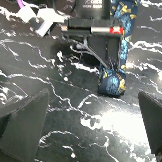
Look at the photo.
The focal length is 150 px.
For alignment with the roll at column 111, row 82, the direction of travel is right.
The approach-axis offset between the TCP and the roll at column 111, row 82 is 7.7 cm.
